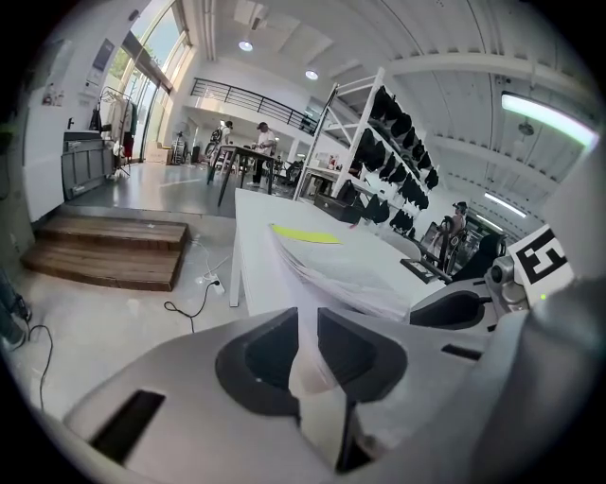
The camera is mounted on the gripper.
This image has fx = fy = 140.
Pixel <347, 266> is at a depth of 24.7 centimetres.
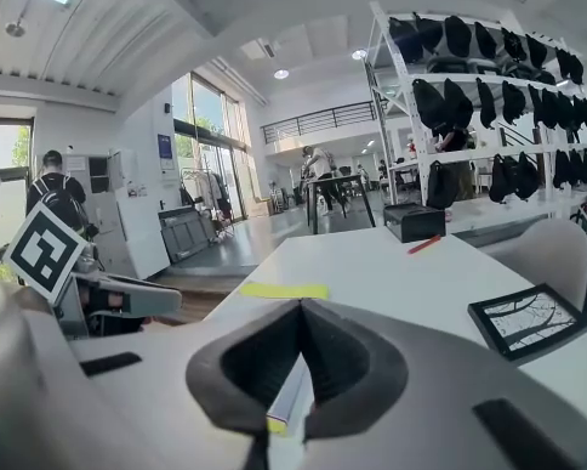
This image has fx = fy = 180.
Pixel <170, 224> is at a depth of 225.9 centimetres.
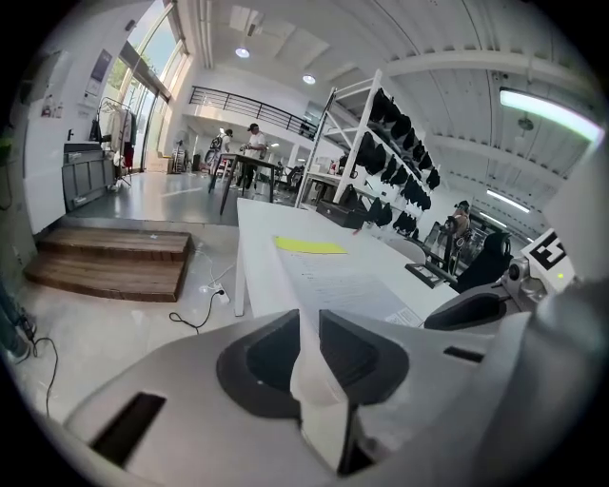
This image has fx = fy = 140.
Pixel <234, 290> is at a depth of 100.0 centimetres.
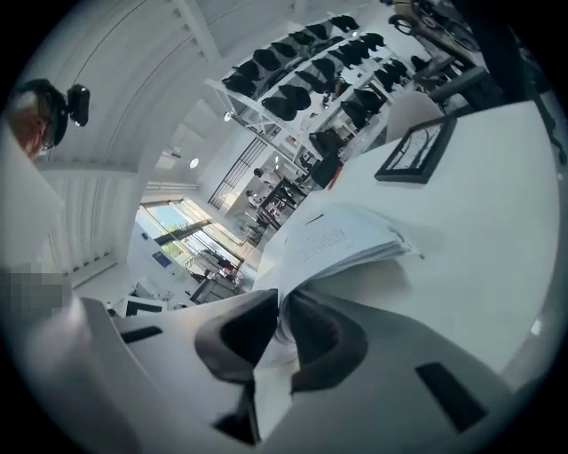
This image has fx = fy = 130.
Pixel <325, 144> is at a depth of 76.1 centimetres.
